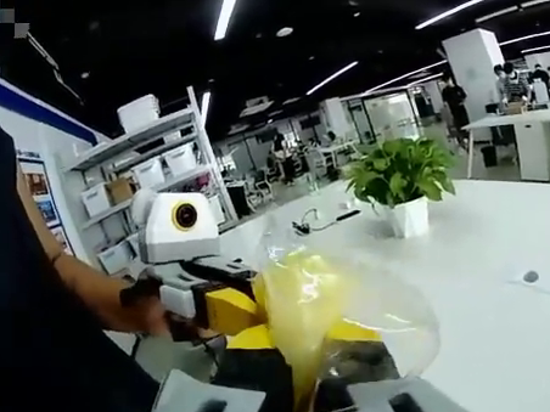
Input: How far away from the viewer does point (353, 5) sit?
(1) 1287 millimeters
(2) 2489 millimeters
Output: 2
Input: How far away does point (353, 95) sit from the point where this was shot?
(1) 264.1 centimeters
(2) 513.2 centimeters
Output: 2
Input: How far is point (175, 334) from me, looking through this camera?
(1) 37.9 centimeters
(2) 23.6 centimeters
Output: 2
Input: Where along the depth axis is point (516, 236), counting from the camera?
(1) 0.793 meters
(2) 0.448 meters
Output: 2
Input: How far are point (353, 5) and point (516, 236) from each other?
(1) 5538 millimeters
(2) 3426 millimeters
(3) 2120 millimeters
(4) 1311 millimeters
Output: 2
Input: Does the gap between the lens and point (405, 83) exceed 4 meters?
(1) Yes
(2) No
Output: 1
